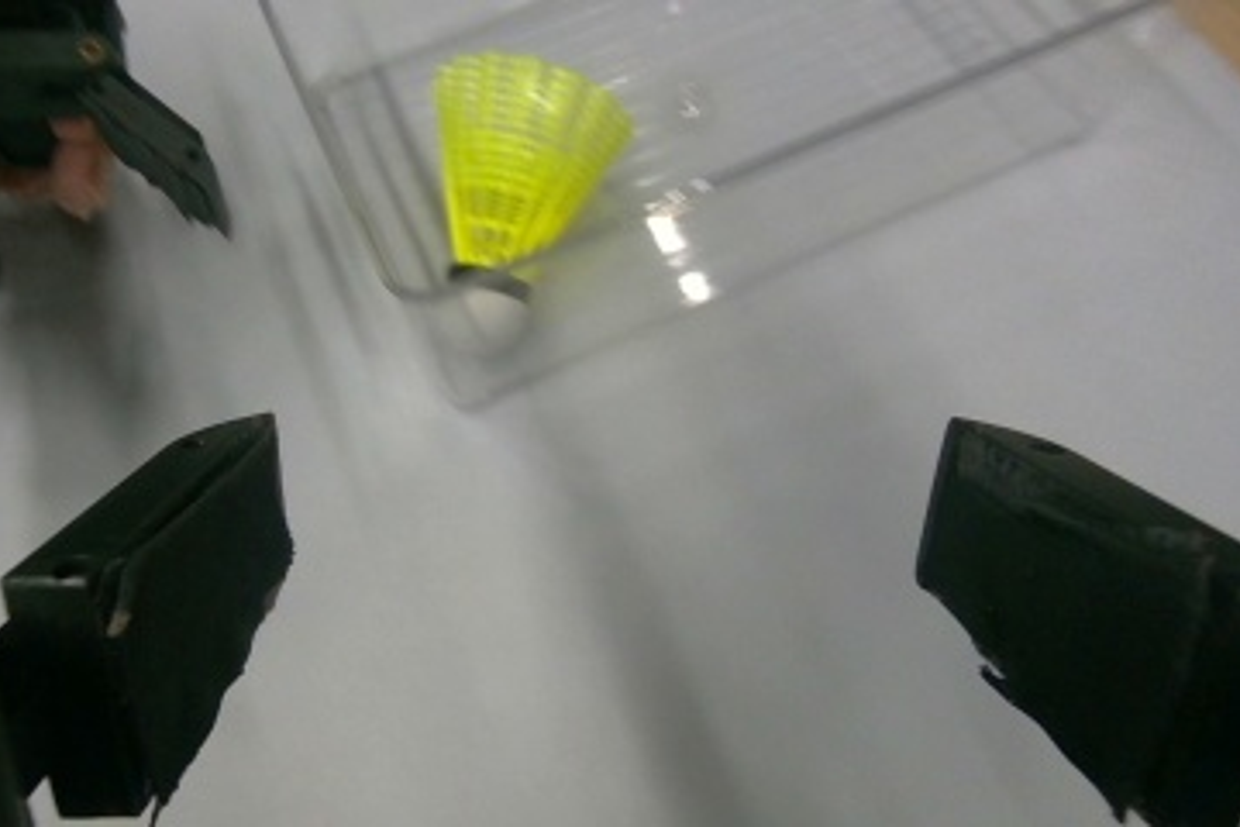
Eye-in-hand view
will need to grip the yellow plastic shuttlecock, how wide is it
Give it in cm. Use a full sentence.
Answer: Edge to edge, the yellow plastic shuttlecock spans 5.0 cm.
